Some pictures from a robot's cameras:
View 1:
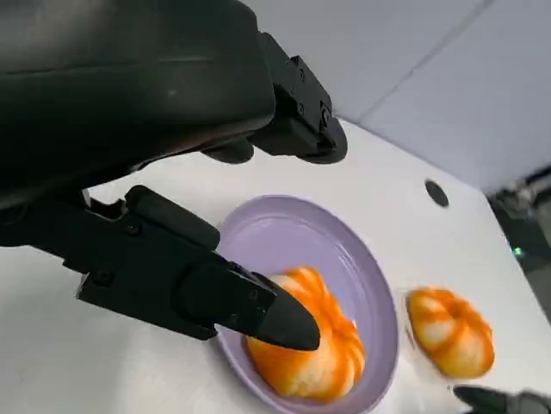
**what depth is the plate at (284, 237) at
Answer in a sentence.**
It's 34.7 centimeters away.

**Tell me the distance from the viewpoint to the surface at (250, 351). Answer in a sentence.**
The surface at (250, 351) sits about 25.7 centimeters away.

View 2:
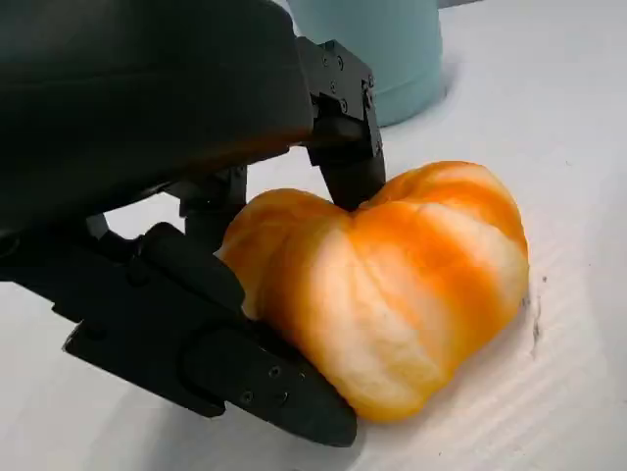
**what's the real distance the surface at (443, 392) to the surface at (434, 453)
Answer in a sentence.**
I get 1.7 centimeters.

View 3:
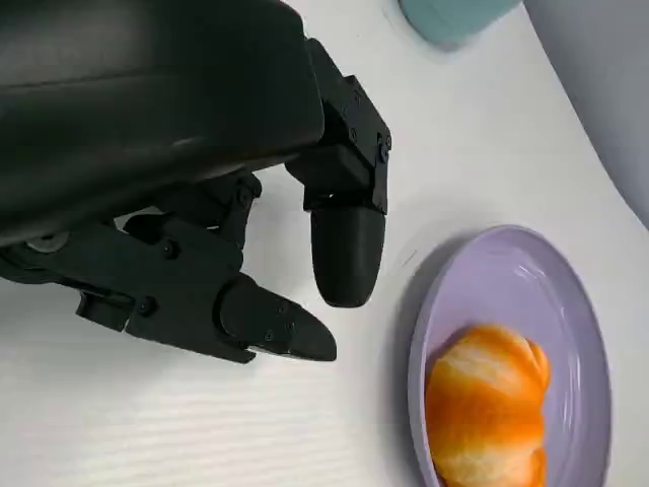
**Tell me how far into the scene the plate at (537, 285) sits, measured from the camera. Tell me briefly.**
Roughly 30.3 centimeters from the viewpoint.

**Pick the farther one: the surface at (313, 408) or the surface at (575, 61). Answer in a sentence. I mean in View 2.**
I'd go with the surface at (575, 61).

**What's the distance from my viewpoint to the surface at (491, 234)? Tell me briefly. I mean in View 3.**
Looks like 25.4 centimeters.

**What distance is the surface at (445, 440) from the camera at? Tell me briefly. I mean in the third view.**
Close to 20.1 centimeters.

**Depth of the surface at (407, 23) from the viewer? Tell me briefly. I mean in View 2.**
18.9 centimeters from the camera.

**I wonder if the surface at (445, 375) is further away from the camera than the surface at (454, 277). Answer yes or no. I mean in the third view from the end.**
no

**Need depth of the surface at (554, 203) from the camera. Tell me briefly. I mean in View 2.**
Close to 15.0 centimeters.

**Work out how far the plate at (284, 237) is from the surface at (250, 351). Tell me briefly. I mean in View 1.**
Around 12.3 centimeters.

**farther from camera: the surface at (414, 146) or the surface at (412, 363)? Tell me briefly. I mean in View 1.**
Farther: the surface at (414, 146)

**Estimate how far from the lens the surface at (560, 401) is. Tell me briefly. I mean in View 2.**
About 10.3 centimeters.

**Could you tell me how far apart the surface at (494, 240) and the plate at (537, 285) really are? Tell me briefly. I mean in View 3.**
About 7.1 centimeters apart.

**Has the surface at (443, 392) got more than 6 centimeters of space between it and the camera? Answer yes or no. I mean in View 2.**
yes

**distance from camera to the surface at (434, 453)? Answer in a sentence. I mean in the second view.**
The surface at (434, 453) sits about 10.5 centimeters away.

